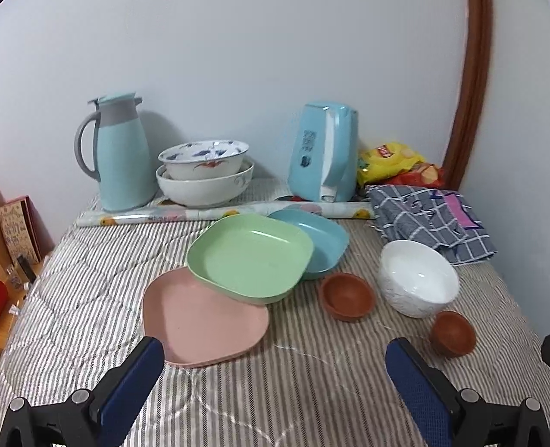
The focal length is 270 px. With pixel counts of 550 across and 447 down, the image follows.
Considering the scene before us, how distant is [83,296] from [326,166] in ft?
1.53

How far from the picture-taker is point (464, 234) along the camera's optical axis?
445 mm

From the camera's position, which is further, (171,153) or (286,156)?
(286,156)

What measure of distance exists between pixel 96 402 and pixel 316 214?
0.43 m

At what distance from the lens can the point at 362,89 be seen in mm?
565

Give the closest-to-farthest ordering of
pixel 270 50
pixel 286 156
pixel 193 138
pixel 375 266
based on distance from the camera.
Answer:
pixel 375 266 < pixel 270 50 < pixel 193 138 < pixel 286 156

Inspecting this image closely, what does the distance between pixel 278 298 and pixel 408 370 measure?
7.80 inches

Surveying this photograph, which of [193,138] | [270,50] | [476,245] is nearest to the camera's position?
[476,245]

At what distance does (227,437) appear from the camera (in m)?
0.18

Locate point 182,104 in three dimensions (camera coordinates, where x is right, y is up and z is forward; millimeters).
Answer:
(-204, 277, 533)

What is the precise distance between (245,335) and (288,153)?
47.1 cm

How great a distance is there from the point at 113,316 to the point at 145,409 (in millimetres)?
140

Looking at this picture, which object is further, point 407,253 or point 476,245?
point 476,245

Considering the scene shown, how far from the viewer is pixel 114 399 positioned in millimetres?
57

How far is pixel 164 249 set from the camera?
1.323 feet

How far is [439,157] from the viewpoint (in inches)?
26.83

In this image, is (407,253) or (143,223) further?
(143,223)

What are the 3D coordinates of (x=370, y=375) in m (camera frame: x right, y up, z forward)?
(0.108, -0.164, 0.244)

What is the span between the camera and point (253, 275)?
1.053 ft

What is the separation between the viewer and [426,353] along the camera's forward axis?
10.45 inches

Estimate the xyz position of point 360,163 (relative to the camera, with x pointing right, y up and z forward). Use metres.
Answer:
(0.194, 0.143, 0.581)

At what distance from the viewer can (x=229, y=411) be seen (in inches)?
8.10

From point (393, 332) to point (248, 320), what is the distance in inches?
7.24
